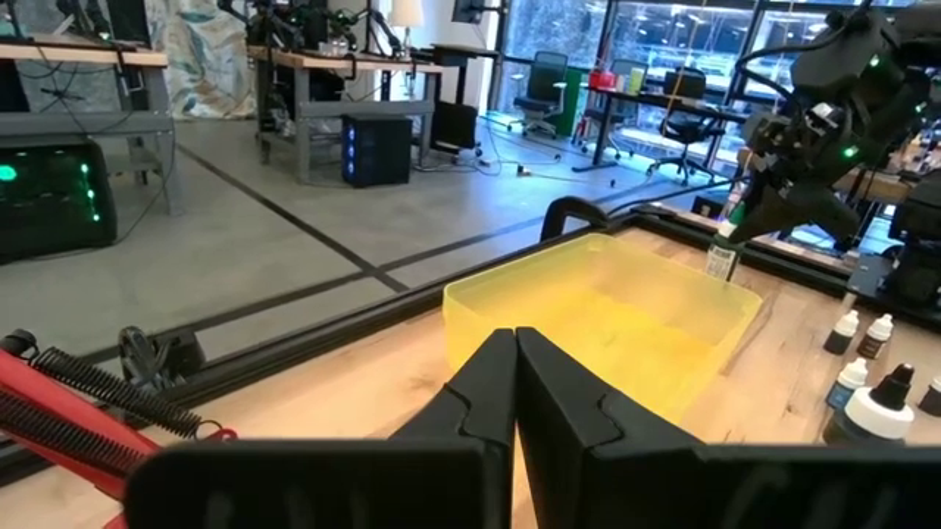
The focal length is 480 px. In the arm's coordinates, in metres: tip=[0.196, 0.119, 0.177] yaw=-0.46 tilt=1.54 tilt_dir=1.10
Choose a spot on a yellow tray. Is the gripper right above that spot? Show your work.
Yellow tray: at (649, 321)
Spot straight below the gripper: below the image
Error right in the image: about 0.203 m
Error up in the image: about 0.357 m
Image right, in the arm's axes = (cos(yaw), sin(yaw)) = (cos(-0.46), sin(-0.46)) = (0.896, -0.444)
Image up, in the arm's axes = (-sin(yaw), cos(yaw)) = (0.444, 0.896)
Move = error right * image right + error up * image up = 0.203 * (0.896, -0.444) + 0.357 * (0.444, 0.896) = (0.340, 0.230) m
Target = tip + move = (0.196, 0.119) + (0.340, 0.230) = (0.536, 0.349) m
Length of the move = sqrt(0.340^2 + 0.230^2) = 0.410 m
Lined up (within 0.02 m)? 0.410 >= 0.02, so no
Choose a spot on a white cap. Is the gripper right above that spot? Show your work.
White cap: at (854, 372)
Spot straight below the gripper: below the image
Error right in the image: about 0.336 m
Error up in the image: about 0.245 m
Image right, in the arm's axes = (cos(yaw), sin(yaw)) = (cos(-0.46), sin(-0.46)) = (0.896, -0.444)
Image up, in the arm's axes = (-sin(yaw), cos(yaw)) = (0.444, 0.896)
Move = error right * image right + error up * image up = 0.336 * (0.896, -0.444) + 0.245 * (0.444, 0.896) = (0.410, 0.070) m
Target = tip + move = (0.196, 0.119) + (0.410, 0.070) = (0.606, 0.189) m
Length of the move = sqrt(0.410^2 + 0.070^2) = 0.416 m
Lined up (within 0.02 m)? 0.416 >= 0.02, so no
